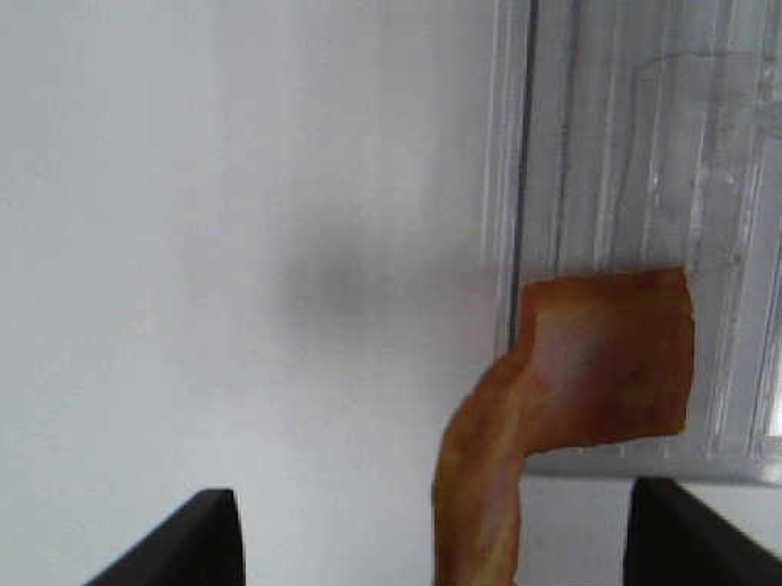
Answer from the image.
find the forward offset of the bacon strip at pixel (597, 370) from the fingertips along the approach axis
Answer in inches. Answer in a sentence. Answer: The forward offset of the bacon strip at pixel (597, 370) from the gripper's fingertips along the approach axis is 2.7 inches.
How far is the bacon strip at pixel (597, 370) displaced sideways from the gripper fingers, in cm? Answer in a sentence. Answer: The side offset from the fingertips to the bacon strip at pixel (597, 370) works out to 4.2 centimetres right.
